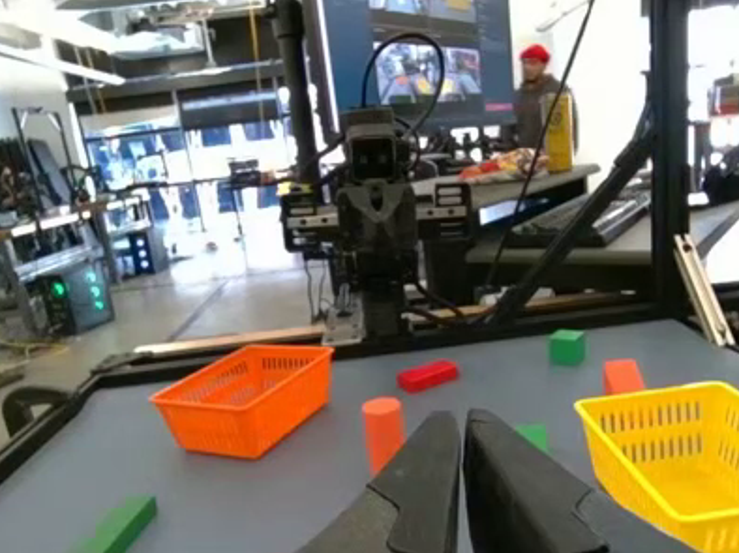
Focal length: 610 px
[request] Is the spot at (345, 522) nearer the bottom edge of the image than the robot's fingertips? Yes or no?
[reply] yes
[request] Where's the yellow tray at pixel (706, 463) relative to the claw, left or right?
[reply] right
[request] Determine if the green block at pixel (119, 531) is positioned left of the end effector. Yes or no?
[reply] yes
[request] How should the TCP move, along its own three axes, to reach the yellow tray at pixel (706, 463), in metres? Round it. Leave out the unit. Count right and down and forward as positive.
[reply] 0.21, 0.18, 0.28
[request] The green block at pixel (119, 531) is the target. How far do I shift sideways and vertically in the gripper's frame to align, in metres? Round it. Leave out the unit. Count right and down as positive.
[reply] -0.21, 0.21
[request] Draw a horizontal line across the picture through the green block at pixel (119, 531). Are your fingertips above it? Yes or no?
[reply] yes
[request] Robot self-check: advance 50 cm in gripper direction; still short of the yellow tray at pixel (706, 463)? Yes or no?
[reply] no
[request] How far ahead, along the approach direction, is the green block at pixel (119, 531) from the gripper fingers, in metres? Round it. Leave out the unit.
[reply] 0.26
